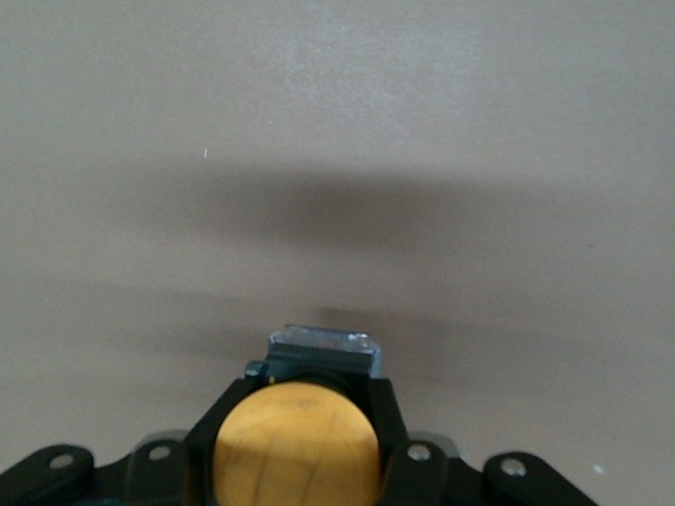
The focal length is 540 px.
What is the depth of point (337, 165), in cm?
22.9
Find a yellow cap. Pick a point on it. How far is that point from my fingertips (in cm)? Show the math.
Where the fingertips would meet: at (313, 411), depth ~ 16.4 cm
Yellow cap: at (297, 448), depth ~ 11.7 cm
Forward = object depth - fingertip depth = 11.7 - 16.4 = -4.7 cm
Right of the fingertips ~ 0.0 cm
Down from the fingertips ~ -0.9 cm
Straight-line distance = sqrt(forward**2 + right**2 + down**2) = sqrt((-4.7)**2 + 0.0**2 + (-0.9)**2) = 4.8 cm
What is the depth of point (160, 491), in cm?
10.2
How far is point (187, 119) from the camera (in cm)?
22.9
